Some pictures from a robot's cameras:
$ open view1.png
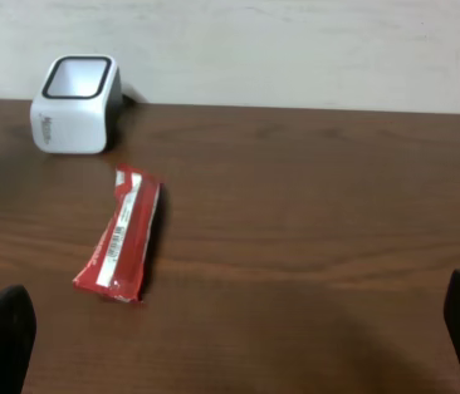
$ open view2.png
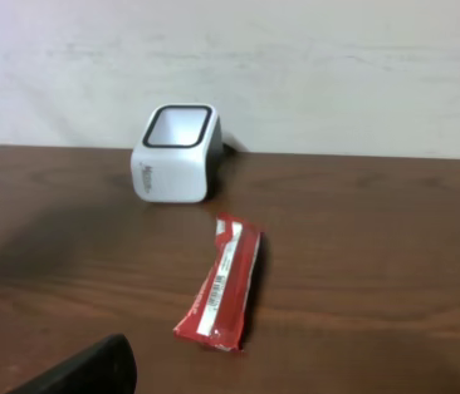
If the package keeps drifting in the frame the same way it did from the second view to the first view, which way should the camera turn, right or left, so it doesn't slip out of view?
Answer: left
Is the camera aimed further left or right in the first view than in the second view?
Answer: right
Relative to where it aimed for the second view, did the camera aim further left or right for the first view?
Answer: right
